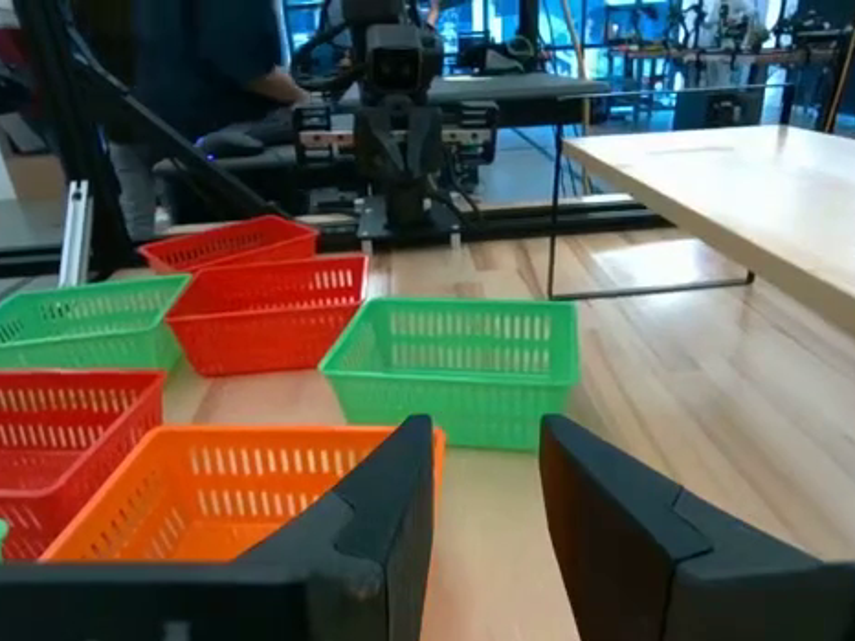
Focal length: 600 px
From the viewpoint of this photo, the red basket at column 261, row 314 is 449 mm away.
The fingertips will meet the orange basket at column 211, row 485 after a gripper-frame move of 125 mm to the left, 122 mm down and 158 mm forward.
The gap from the gripper tips to the green basket at column 468, row 360 is around 325 mm.
